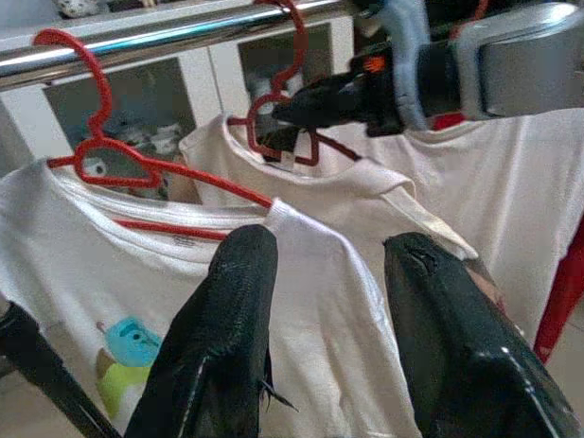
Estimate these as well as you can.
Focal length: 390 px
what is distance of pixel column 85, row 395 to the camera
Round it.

15 in

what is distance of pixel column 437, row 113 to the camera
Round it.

9 in

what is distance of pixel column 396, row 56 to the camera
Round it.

9 in

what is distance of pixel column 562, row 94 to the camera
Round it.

8 in

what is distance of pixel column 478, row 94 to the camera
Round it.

9 in

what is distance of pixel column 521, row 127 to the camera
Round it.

17 in

